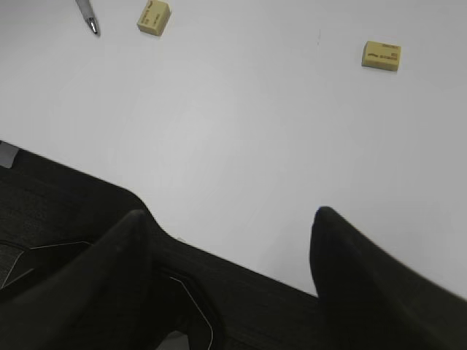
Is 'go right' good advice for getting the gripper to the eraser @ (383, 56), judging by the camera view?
Yes.
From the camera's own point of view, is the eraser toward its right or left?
Right.
